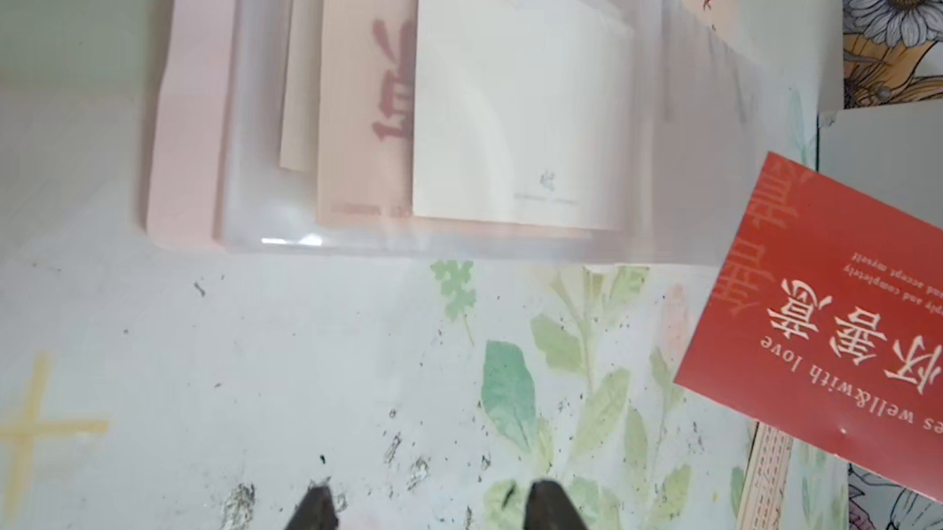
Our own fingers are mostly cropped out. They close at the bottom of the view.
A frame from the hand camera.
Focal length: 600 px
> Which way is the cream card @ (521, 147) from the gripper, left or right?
Right.
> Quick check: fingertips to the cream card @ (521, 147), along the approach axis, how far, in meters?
Roughly 0.147 meters.
